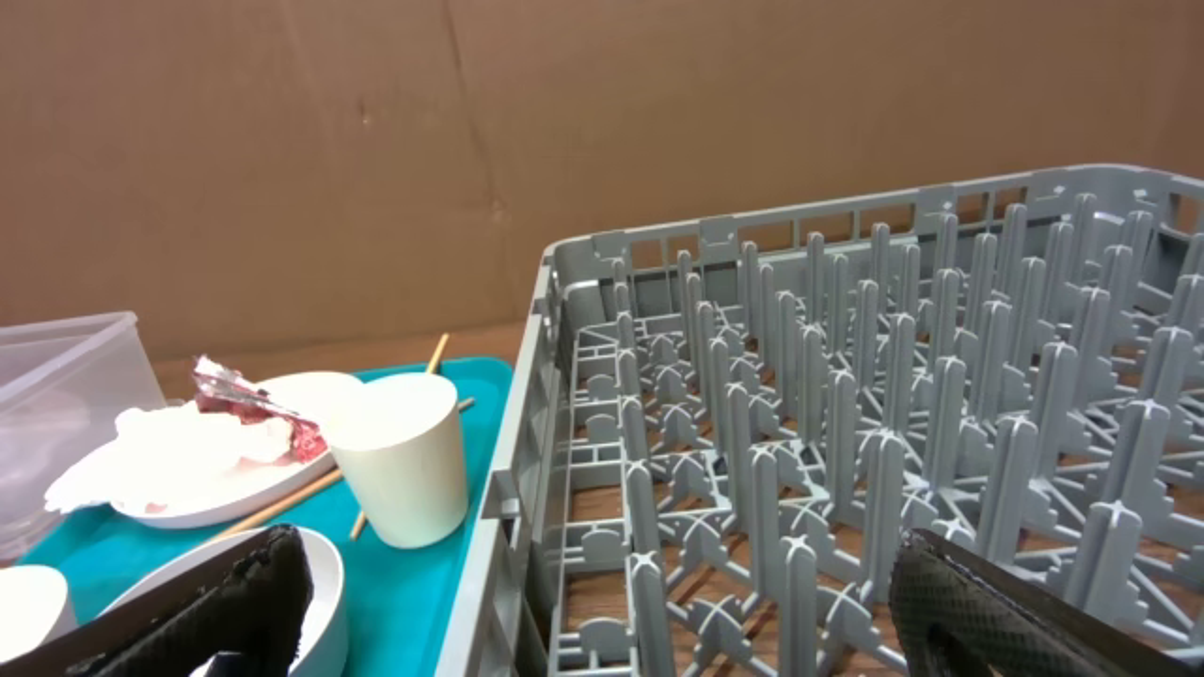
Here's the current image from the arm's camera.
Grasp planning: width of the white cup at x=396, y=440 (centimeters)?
My estimate is 6.3 cm.
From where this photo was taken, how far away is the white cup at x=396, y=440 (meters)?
0.315 m from the camera.
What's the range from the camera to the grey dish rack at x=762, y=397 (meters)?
Around 0.434 m.
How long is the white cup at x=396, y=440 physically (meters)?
Estimated 0.101 m.
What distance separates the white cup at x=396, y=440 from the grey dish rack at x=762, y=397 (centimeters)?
Straight line: 25.2 cm.
